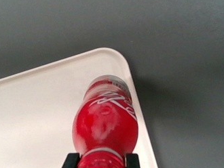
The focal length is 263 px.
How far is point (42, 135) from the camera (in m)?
0.362
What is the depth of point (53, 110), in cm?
36.2
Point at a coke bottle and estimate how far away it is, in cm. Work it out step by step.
Pixel: (104, 126)
Edges: (74, 145), (135, 145)
Span in the image = 135 - 74 = 61 px
Real span ≈ 4.1 cm
Depth = focal length × real span / span in the image = 263 × 4.1 / 61 = 17.7 cm
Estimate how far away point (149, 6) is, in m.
0.350
